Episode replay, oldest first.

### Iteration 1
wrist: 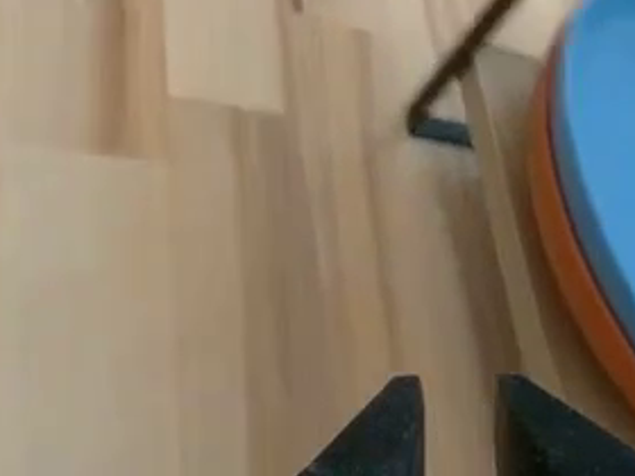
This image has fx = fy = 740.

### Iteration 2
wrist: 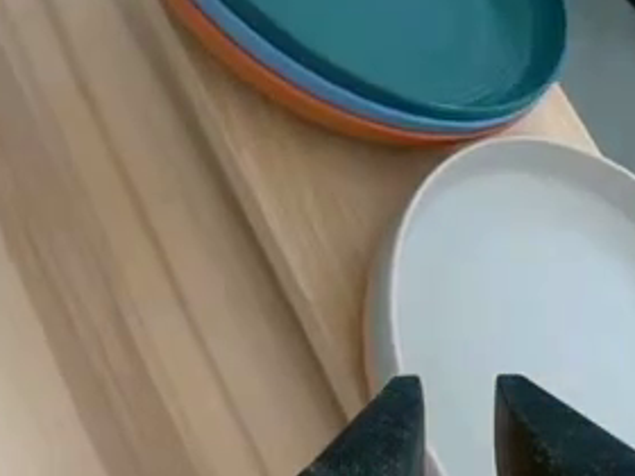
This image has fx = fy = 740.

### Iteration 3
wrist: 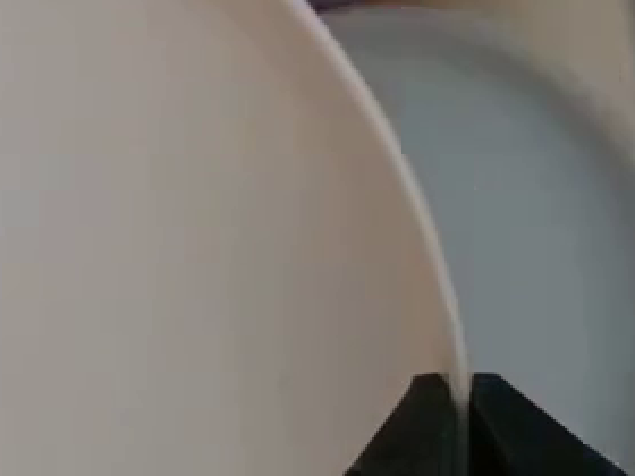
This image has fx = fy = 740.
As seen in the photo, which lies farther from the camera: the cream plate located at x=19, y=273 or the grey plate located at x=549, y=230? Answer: That would be the grey plate.
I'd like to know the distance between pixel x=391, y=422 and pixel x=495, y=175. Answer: Around 15.5 cm, point to point.
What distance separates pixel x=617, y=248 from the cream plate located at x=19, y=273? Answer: 17.5 cm or so.
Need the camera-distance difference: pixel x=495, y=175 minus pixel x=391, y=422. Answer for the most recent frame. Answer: 14.2 cm farther.
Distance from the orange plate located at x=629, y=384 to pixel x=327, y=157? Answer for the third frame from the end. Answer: About 13.4 cm.
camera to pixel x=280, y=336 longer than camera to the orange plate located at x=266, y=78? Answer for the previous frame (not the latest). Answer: yes
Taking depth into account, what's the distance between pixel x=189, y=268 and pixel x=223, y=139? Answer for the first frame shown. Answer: Roughly 5.0 cm in a straight line.
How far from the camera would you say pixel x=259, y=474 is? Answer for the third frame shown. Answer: It's about 12.5 cm away.
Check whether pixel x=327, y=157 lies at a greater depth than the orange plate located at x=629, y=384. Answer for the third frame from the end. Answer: yes
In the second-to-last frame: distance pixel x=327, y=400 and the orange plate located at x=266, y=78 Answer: It's about 12.7 cm.
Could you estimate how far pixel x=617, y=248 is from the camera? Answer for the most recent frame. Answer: That's 22.8 cm.
